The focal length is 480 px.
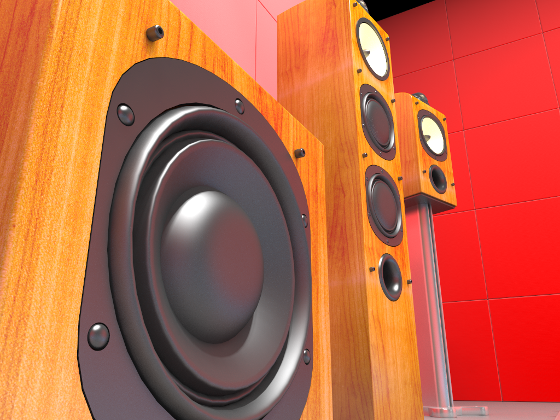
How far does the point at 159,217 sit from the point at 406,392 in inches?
31.8

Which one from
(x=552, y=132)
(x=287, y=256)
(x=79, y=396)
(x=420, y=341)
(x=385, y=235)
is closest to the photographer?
(x=79, y=396)

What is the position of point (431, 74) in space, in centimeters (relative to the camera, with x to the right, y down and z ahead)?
(97, -86, 310)

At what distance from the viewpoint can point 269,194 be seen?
0.45 meters

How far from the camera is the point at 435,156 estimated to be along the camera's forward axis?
1608 mm

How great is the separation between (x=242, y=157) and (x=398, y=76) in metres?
3.03

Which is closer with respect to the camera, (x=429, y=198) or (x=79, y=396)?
(x=79, y=396)

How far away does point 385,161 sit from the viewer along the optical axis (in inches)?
44.5

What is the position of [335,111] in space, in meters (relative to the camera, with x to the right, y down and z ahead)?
(0.13, -0.22, 1.11)

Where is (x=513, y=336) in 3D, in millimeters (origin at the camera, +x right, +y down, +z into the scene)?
(1174, 633, 2436)

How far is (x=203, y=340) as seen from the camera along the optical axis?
1.18 feet

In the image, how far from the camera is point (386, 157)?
3.73ft

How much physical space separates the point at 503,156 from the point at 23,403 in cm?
288

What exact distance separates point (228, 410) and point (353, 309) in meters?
0.63

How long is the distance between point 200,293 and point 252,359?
84 millimetres

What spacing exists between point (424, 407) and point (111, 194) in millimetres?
1323

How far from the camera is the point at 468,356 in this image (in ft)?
8.24

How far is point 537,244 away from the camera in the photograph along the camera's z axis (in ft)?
8.21

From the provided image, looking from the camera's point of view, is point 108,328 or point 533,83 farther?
point 533,83

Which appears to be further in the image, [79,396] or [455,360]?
[455,360]

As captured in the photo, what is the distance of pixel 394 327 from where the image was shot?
3.24ft

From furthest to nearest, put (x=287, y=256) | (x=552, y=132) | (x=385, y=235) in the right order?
(x=552, y=132)
(x=385, y=235)
(x=287, y=256)

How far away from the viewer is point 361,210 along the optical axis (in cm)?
99
